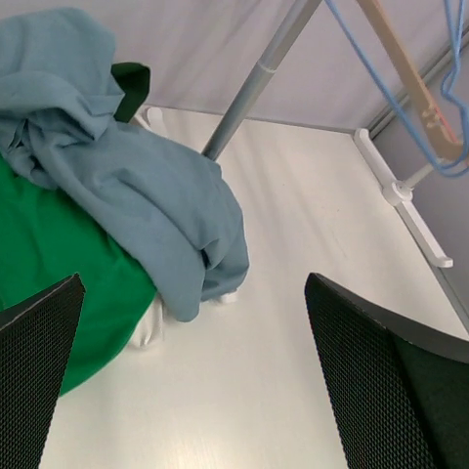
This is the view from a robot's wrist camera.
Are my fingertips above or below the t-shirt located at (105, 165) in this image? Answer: Below
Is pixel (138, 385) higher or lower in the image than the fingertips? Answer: Lower
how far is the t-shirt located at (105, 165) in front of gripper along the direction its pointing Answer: About 21.0 centimeters
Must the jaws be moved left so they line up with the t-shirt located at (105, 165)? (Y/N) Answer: Y
